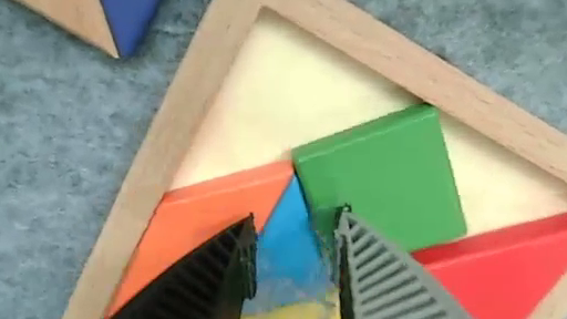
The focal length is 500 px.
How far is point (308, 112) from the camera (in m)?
0.121
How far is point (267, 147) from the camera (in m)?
0.124
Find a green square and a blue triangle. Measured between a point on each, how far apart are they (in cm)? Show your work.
Green square: at (385, 167), depth ≈ 11.8 cm
Blue triangle: at (292, 275), depth ≈ 12.7 cm
Difference across the image ≈ 3.5 cm
Depth difference = 12.7 - 11.8 = 0.9 cm
Total distance = √(difference across the image² + depth difference²) = √(3.5² + 0.9²) = 3.6 cm
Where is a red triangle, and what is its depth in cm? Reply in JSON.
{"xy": [498, 273], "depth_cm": 12.8}
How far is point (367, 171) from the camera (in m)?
0.118
